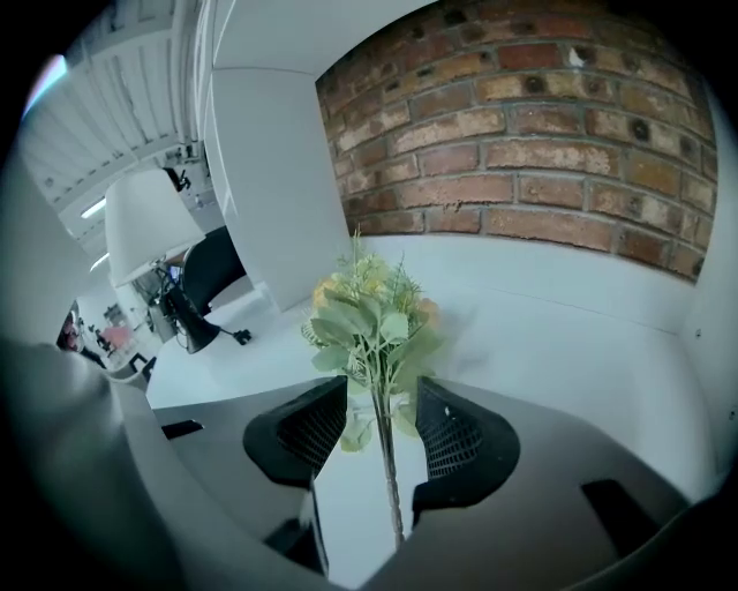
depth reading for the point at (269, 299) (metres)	0.400
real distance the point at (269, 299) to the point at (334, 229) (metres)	0.239
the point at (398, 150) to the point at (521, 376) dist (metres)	0.433
